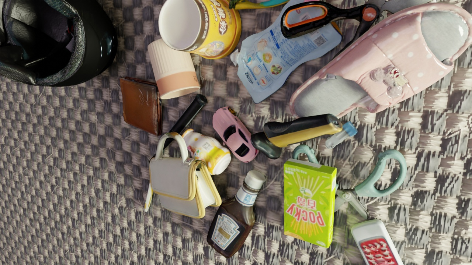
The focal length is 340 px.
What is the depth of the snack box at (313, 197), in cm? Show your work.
Edge pixels: (310, 162), (304, 241)
True size parallel to the image plane: about 14.0 cm
Apparent size = sqrt((310 - 304)^2 + (241 - 162)^2) = 79 px
Depth = focal length * true size / apparent size = 340 * 14.0 / 79 = 60.3 cm
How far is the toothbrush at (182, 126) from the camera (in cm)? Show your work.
Edge pixels: (205, 96), (162, 148)
True size parallel to the image plane: about 14.5 cm
Apparent size = sqrt((205 - 162)^2 + (148 - 96)^2) = 67 px
Depth = focal length * true size / apparent size = 340 * 14.5 / 67 = 73.6 cm
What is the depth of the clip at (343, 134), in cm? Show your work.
Edge pixels: (325, 145), (355, 127)
True size parallel to the image plane: about 5.9 cm
Apparent size = sqrt((355 - 325)^2 + (145 - 127)^2) = 35 px
Depth = focal length * true size / apparent size = 340 * 5.9 / 35 = 57.3 cm
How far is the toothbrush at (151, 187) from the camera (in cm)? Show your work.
Edge pixels: (161, 149), (145, 211)
True size parallel to the image plane: about 15.5 cm
Apparent size = sqrt((161 - 145)^2 + (211 - 149)^2) = 64 px
Depth = focal length * true size / apparent size = 340 * 15.5 / 64 = 82.3 cm
